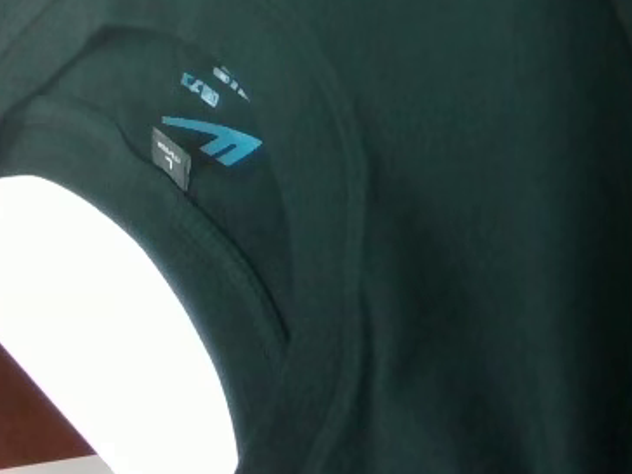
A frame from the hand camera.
Input: What's the z-distance of the collar at (306, 282) from the camera? I need it in centimetres. Number only.
Output: 28.8
Input: Depth of the spot at pixel (577, 419) from the viewer? I need it in centimetres. Number only.
Output: 24.0
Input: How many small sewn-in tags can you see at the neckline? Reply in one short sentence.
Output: There is one small tag.
Input: Say the depth of the spot at pixel (516, 421). I need it in centimetres. Number only.
Output: 25.1
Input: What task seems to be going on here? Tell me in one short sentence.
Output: It looks like a garment is being handled or inspected, perhaps for folding.
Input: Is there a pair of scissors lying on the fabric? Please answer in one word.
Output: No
